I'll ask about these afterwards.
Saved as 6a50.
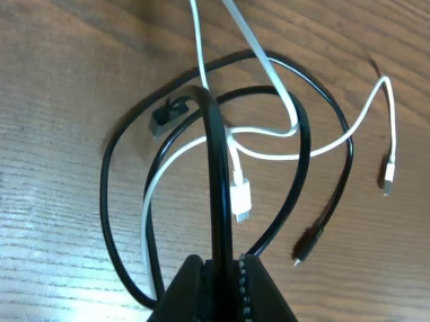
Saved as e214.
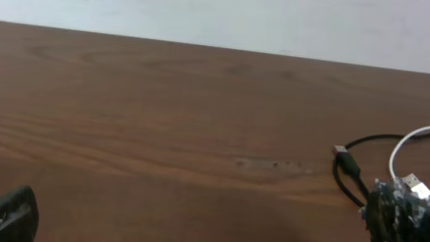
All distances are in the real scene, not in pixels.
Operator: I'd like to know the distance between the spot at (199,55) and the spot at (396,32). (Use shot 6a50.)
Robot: They're about 168 mm apart.
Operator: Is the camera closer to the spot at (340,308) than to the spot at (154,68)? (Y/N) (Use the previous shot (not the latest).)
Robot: N
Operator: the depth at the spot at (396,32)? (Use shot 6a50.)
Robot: It's 289 mm away.
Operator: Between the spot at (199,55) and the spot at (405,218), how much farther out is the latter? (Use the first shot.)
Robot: The spot at (405,218) is 86 mm farther back.
